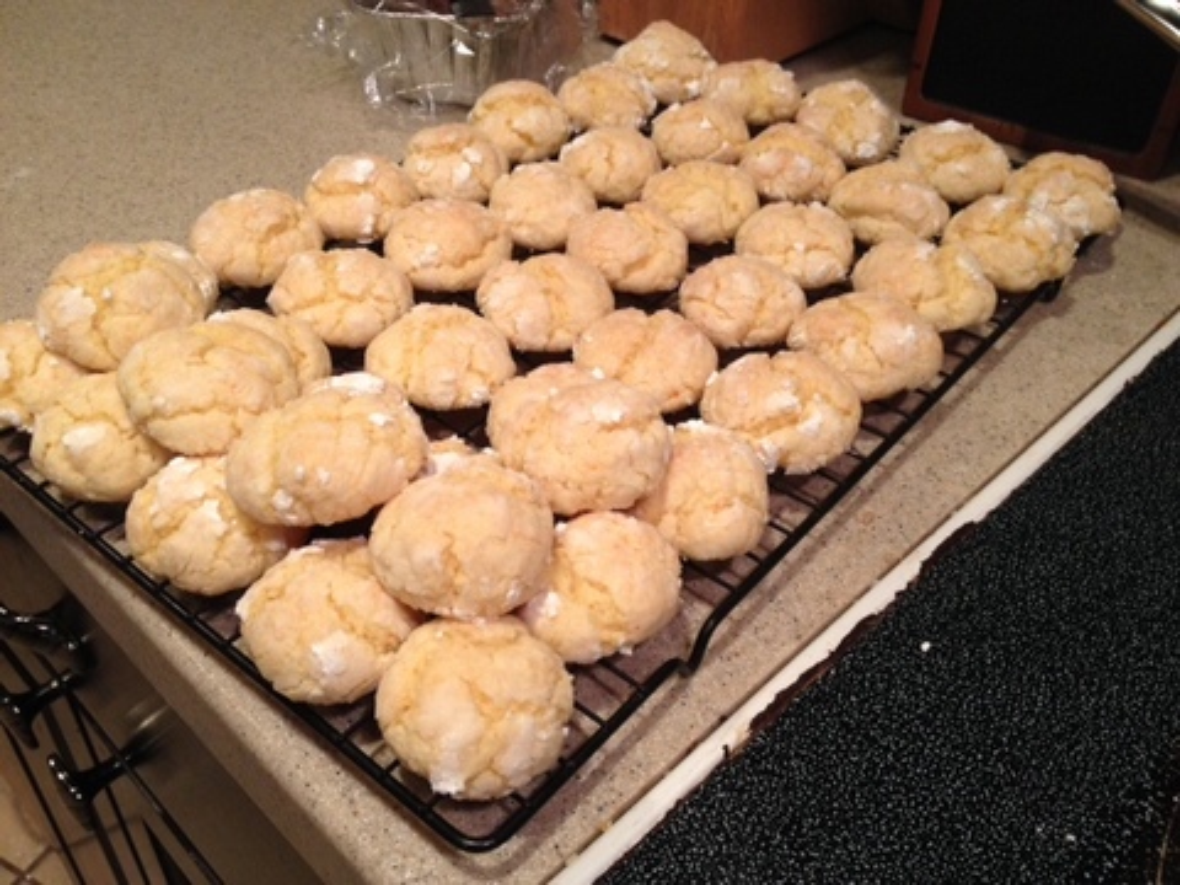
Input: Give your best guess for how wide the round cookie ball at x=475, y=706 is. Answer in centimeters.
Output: That'd be about 4.9 centimeters.
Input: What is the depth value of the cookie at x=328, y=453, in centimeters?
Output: It's 43.6 centimeters away.
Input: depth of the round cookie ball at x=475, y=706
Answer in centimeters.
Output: Maybe 40.3 centimeters.
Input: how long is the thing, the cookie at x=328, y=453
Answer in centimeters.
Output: Probably 5.5 centimeters.
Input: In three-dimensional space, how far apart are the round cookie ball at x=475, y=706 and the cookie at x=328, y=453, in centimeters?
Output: My estimate is 8.3 centimeters.
